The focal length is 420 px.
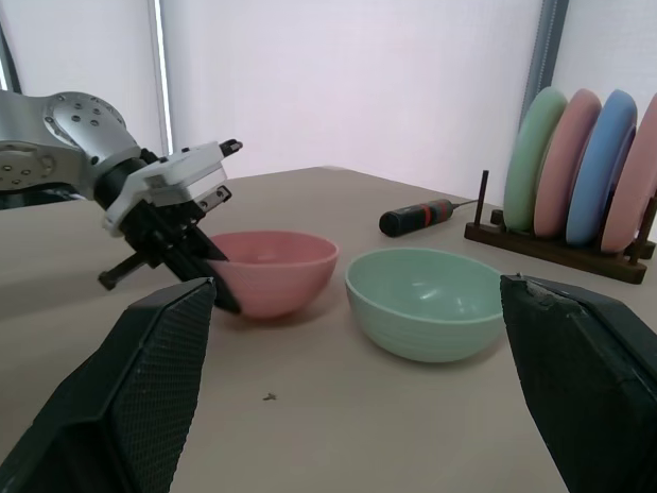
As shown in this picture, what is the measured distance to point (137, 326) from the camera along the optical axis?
7.0 centimetres

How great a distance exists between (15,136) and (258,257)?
0.702 feet

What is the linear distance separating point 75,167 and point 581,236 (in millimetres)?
514

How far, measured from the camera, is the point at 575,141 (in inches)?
18.42

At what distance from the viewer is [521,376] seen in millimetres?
92

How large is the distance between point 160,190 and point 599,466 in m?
0.273

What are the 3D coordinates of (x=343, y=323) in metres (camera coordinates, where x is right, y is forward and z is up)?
(0.012, 0.354, -0.065)

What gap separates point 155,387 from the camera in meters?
0.068

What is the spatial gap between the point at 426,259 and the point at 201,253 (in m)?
0.194

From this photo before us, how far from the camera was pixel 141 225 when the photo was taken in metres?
0.301

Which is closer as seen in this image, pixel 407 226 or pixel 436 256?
pixel 436 256

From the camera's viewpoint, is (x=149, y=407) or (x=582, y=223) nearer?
(x=149, y=407)

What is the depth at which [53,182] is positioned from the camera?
304mm

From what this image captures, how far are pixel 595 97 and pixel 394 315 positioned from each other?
0.413 m

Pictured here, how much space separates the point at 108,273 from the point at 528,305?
32.8 centimetres

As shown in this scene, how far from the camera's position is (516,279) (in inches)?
3.71

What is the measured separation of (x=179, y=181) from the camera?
0.890 feet

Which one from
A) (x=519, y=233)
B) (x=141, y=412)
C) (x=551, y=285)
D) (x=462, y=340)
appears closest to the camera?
(x=141, y=412)

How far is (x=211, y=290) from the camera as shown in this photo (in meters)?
0.099

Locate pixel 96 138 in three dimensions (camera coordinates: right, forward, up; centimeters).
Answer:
(-17.1, 30.3, 7.9)

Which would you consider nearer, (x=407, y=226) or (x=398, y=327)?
(x=398, y=327)

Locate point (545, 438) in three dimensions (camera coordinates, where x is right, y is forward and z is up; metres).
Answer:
(0.042, 0.081, -0.037)

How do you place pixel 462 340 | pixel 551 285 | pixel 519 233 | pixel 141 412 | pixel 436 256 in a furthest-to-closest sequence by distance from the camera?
pixel 519 233
pixel 436 256
pixel 462 340
pixel 551 285
pixel 141 412
